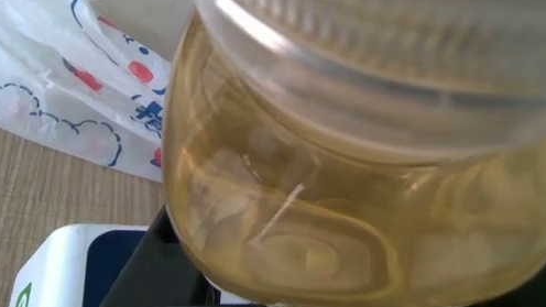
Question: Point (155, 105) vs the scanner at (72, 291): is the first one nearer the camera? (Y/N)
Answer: N

